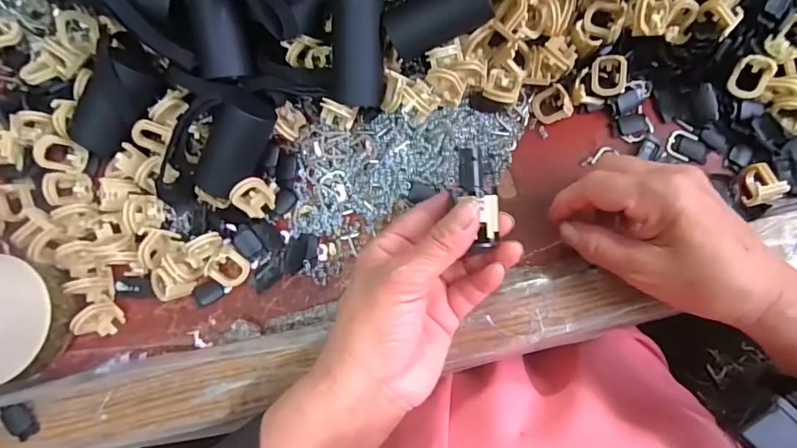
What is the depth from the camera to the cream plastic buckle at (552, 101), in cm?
30.6
